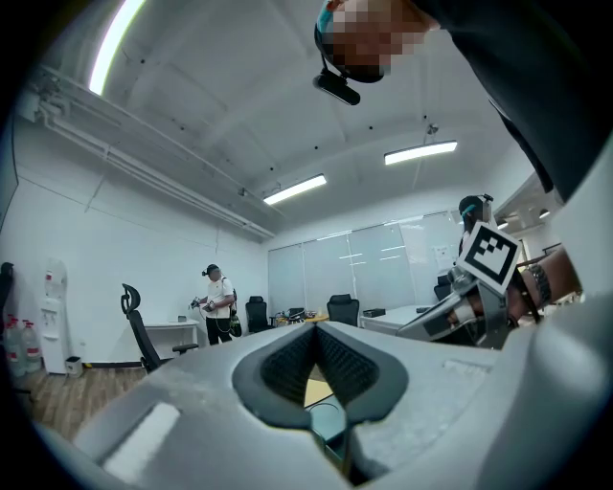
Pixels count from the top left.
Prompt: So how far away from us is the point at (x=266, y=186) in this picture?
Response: About 2.922m from the camera.

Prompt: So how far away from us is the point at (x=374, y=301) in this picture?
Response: About 2.415m from the camera.

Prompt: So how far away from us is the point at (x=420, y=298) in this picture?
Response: About 2.080m from the camera.

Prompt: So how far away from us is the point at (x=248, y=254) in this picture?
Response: About 3.314m from the camera.

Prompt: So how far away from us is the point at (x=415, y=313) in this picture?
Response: About 1.455m from the camera.

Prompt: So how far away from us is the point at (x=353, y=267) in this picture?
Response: About 2.704m from the camera.

